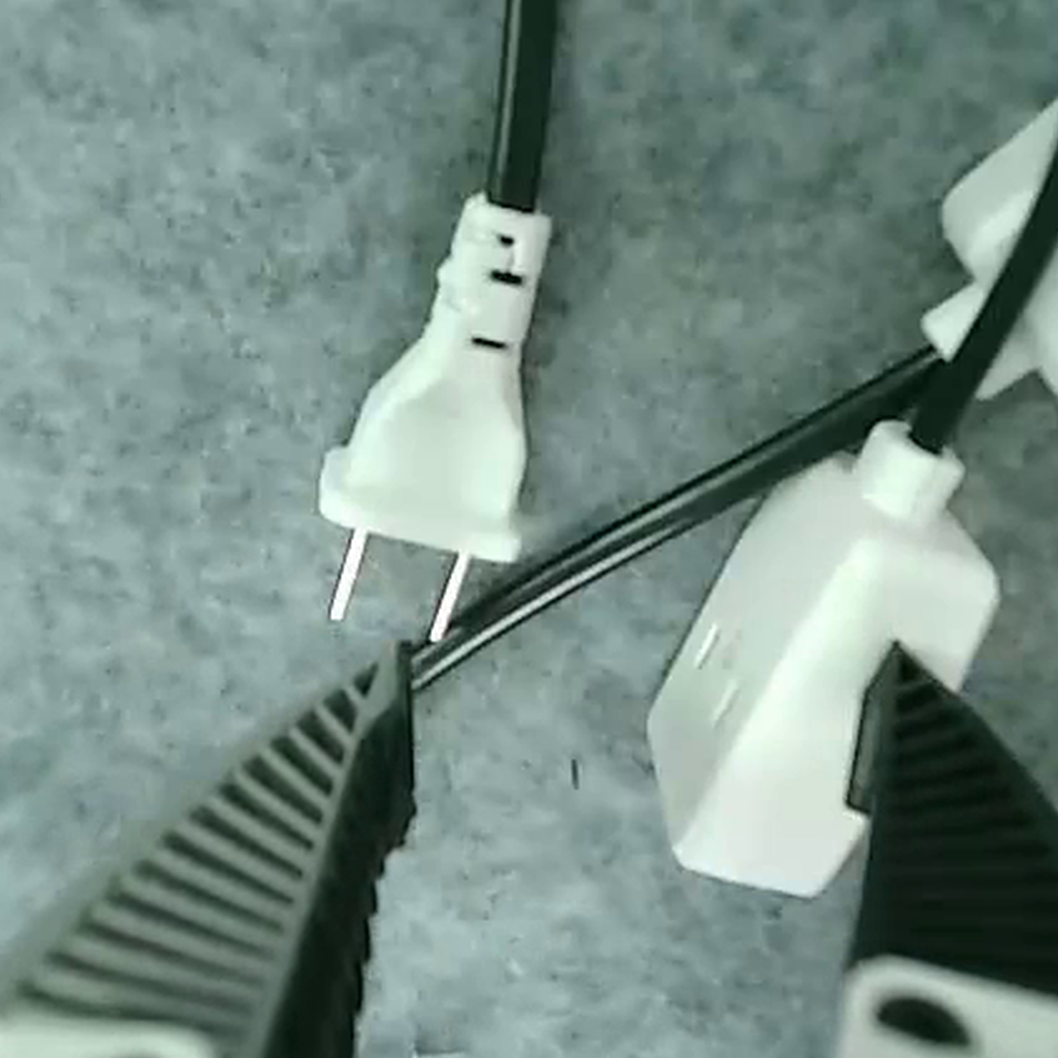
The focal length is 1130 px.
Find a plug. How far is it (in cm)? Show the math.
Position in the image: (851, 567)
Opposite edges: (689, 865), (949, 454)
Size in the image = √((949 - 689)² + (865 - 454)²) = 486 px
True size ≈ 5.8 cm
Depth = focal length × true size / size in the image = 1130 × 5.8 / 486 = 13.5 cm
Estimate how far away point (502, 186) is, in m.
0.121
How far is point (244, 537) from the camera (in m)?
0.143
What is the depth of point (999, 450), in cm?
14.5
